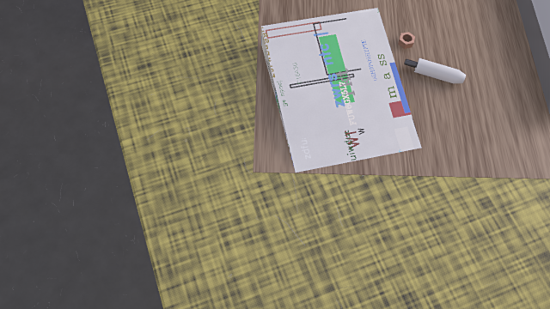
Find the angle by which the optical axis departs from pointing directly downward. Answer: 26 deg.
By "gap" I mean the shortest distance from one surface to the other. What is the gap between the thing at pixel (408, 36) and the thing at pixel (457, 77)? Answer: 1.6 centimetres.
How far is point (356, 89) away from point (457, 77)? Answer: 8.9 centimetres.
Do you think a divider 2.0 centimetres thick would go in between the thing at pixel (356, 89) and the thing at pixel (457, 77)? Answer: Nope.
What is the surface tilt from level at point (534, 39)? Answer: 90 deg.
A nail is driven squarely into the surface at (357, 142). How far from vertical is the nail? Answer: 10 deg.
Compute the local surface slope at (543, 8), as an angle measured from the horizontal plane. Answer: 0 deg.
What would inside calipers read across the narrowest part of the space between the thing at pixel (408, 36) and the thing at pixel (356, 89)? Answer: 1.6 centimetres.
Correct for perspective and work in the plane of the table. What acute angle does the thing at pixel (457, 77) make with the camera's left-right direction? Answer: 20 deg.
